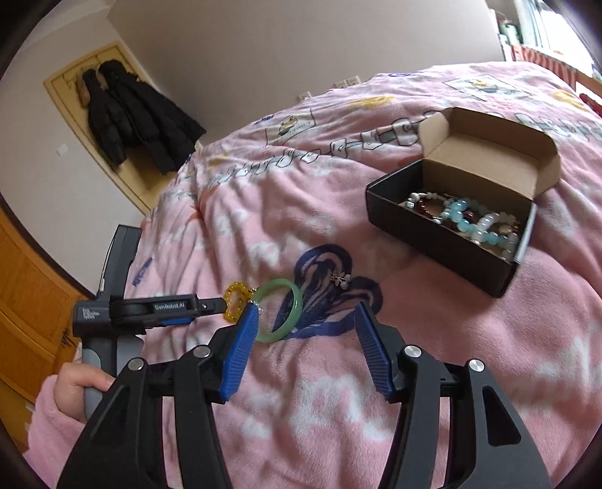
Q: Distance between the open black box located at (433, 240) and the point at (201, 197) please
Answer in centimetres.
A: 55.7cm
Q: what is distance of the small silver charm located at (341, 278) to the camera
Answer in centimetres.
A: 22.7cm
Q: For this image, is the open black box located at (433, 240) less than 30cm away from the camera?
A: yes
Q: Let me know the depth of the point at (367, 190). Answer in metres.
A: 0.204m
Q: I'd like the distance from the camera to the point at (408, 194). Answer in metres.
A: 0.241m
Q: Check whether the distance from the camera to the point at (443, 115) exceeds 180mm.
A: yes
